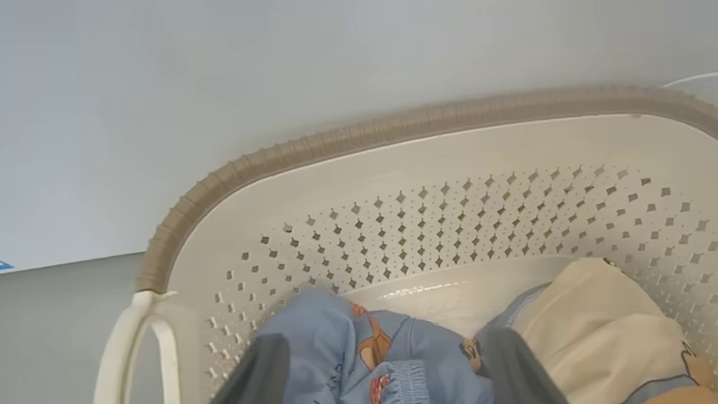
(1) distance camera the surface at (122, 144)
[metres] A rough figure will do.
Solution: 0.23 m.
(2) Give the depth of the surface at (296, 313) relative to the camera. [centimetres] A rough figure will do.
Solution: 28 cm.
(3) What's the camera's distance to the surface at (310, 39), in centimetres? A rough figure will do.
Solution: 19 cm.
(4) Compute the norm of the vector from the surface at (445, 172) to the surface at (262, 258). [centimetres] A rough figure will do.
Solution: 10 cm.
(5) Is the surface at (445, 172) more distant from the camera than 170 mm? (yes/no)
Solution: Yes.
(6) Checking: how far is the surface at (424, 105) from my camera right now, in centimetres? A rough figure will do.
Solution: 23 cm.
